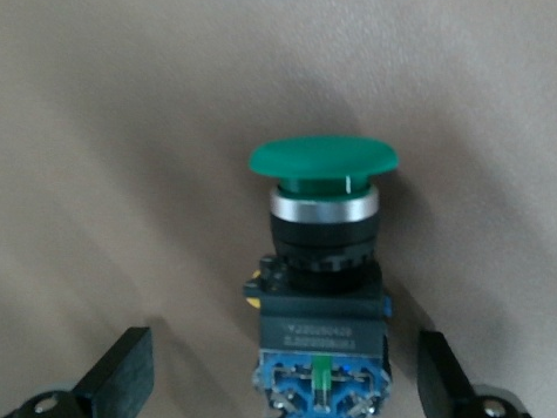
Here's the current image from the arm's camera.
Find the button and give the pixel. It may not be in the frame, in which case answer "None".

(323, 157)

